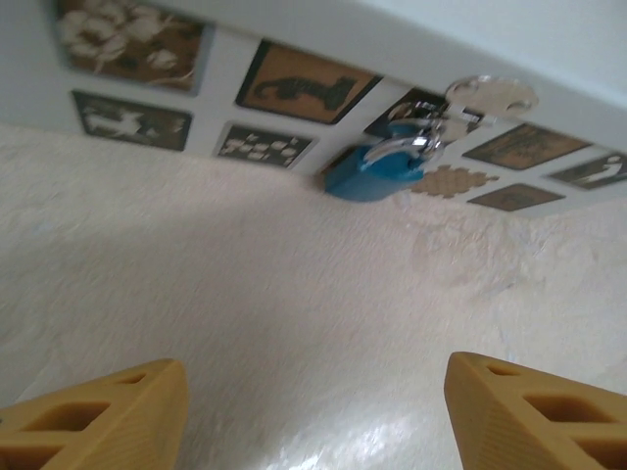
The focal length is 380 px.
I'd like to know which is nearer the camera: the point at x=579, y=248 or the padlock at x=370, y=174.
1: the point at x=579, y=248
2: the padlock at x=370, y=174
2
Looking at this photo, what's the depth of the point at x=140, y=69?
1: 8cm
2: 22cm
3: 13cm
1
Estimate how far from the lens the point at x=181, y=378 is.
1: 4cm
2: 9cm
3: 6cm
2
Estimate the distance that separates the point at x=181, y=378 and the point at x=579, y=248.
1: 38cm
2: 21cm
2
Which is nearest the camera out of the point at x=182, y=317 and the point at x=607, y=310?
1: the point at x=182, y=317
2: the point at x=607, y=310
1
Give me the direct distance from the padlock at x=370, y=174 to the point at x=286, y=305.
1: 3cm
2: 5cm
2
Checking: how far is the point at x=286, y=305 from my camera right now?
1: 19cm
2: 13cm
2
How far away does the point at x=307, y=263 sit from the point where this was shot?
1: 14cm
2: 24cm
1
